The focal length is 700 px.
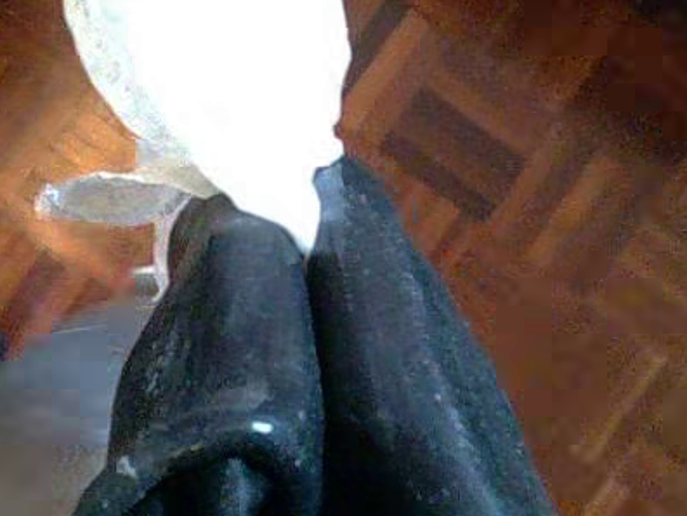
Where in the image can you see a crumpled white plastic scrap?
[212, 23]

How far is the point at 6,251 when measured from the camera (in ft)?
2.043

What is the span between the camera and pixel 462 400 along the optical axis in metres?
0.057

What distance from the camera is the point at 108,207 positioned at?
0.105m

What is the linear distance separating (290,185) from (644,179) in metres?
0.697

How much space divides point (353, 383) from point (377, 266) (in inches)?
0.49

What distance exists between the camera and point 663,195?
2.320 ft

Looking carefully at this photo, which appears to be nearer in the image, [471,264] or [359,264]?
[359,264]

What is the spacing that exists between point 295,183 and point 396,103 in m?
0.605

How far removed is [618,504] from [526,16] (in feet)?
1.624

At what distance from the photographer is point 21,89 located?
1.959ft

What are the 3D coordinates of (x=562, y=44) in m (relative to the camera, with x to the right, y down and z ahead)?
(0.204, -0.200, 0.674)

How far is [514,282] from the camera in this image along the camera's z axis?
0.702 meters

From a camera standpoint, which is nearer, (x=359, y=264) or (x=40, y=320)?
(x=359, y=264)

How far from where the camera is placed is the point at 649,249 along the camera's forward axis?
71.3 cm

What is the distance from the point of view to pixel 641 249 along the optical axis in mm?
712

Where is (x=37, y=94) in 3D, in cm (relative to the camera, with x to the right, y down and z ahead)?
(-27.4, -14.5, 59.8)

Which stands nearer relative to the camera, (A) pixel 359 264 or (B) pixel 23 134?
(A) pixel 359 264
